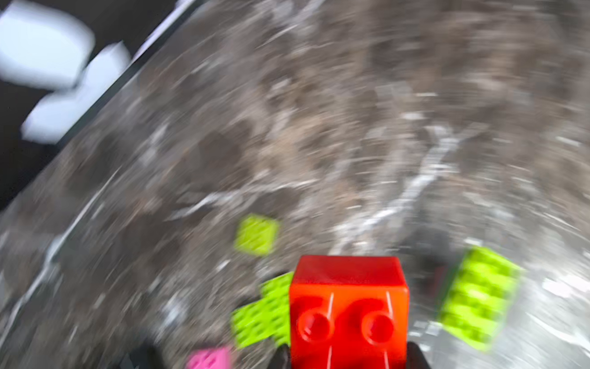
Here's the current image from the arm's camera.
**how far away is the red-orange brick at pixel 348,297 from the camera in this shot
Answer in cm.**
roughly 7.8 centimeters

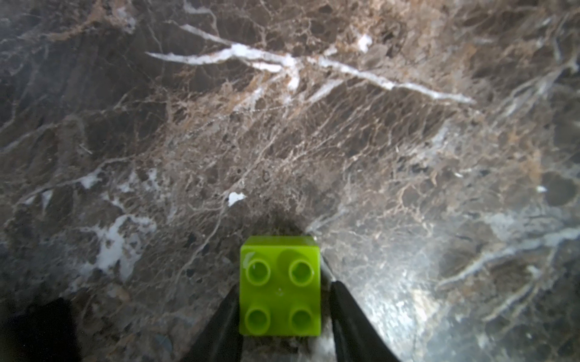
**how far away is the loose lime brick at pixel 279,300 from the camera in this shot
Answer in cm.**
roughly 7.7 centimeters

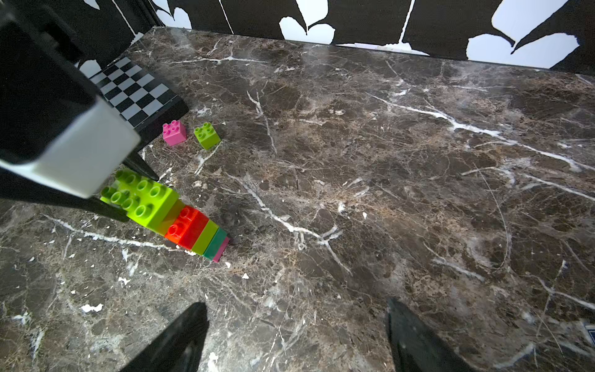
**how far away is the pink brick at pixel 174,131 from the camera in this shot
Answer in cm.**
roughly 36.5 centimeters

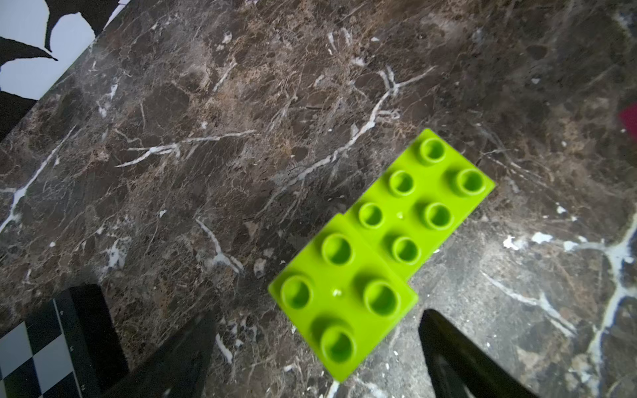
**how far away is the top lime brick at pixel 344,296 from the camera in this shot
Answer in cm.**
roughly 6.1 centimeters

